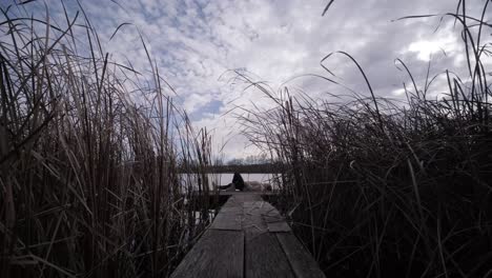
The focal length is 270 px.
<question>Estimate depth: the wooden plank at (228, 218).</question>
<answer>About 84.4 in.</answer>
